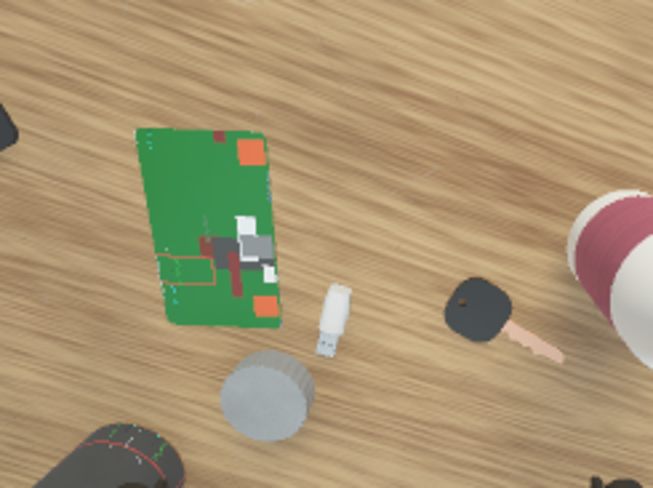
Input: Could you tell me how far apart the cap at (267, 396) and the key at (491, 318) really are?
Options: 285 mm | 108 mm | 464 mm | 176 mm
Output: 108 mm
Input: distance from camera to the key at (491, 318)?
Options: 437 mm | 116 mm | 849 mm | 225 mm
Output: 225 mm
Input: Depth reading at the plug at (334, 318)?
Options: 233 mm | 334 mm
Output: 233 mm
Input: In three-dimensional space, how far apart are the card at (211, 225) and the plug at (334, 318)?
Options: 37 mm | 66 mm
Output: 66 mm
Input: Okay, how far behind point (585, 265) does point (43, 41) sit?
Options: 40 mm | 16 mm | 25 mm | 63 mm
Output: 63 mm
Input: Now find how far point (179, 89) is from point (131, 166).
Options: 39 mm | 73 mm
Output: 39 mm
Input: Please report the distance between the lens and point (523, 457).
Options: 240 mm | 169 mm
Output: 240 mm
